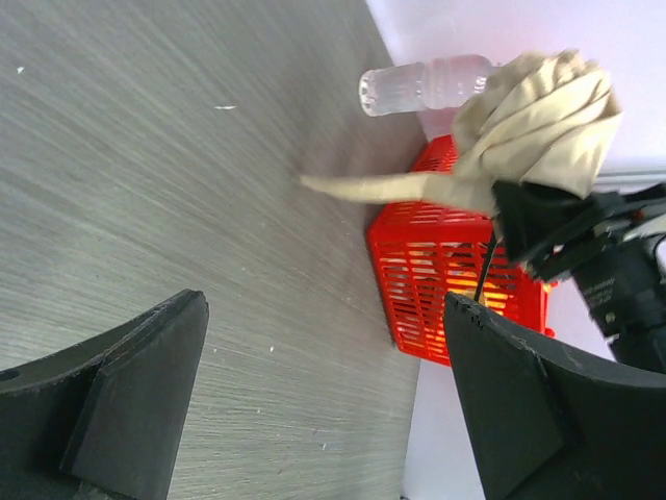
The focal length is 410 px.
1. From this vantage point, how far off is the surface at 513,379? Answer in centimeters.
about 9.4 cm
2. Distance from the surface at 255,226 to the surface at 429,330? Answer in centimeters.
about 36.6 cm
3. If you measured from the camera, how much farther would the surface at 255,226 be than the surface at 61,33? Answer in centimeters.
about 15.4 cm
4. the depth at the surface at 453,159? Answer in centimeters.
about 71.3 cm
